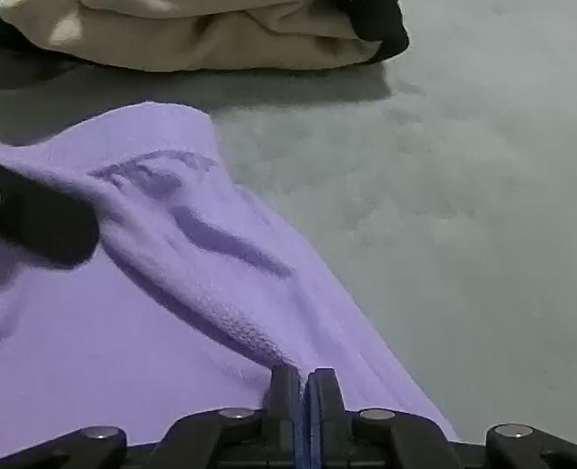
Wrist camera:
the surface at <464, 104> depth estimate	307 mm.
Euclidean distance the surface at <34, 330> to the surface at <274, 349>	73 mm.
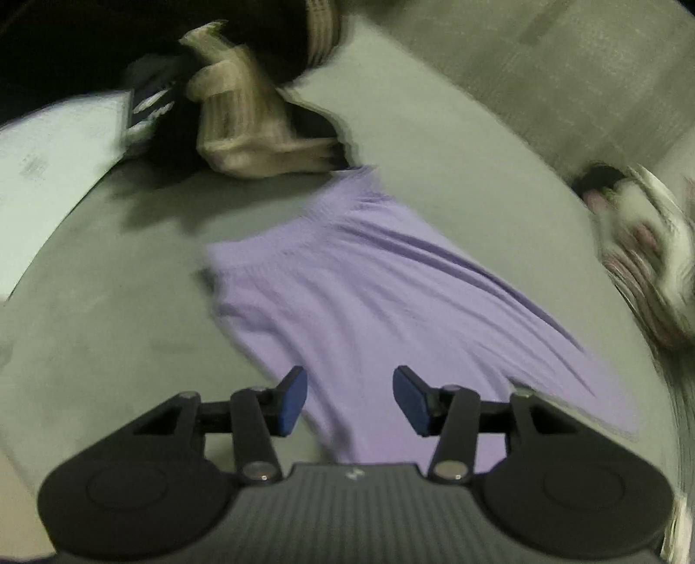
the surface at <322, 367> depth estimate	218 mm.
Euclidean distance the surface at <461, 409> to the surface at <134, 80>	299 mm.
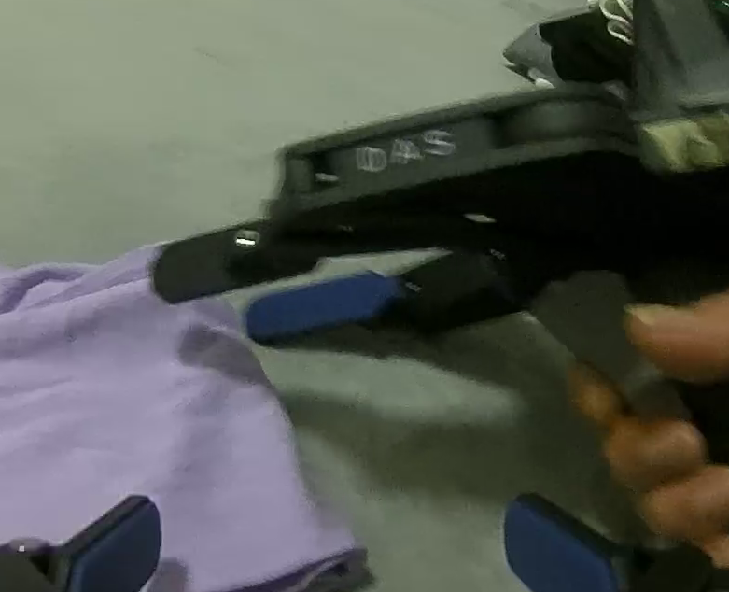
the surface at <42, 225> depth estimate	299 mm.
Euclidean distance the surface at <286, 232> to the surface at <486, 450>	109 mm.
